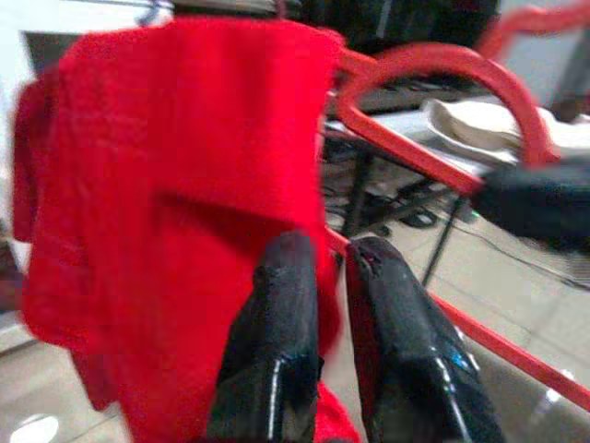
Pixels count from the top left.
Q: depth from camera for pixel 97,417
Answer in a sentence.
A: The distance between the lens and pixel 97,417 is 0.825 m.
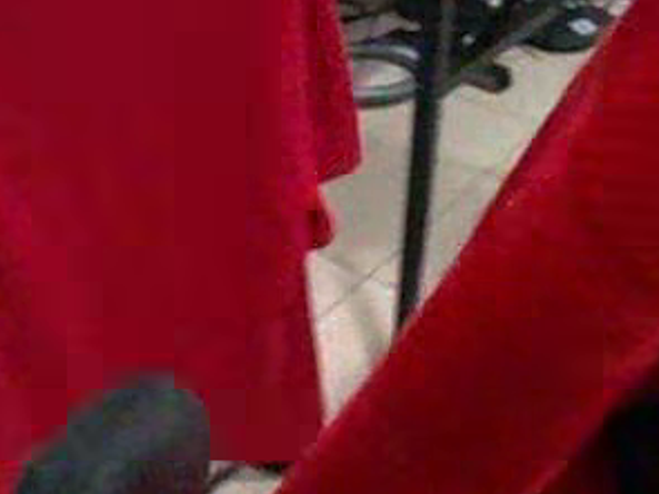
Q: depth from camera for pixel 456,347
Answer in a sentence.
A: The distance between the lens and pixel 456,347 is 0.070 m.
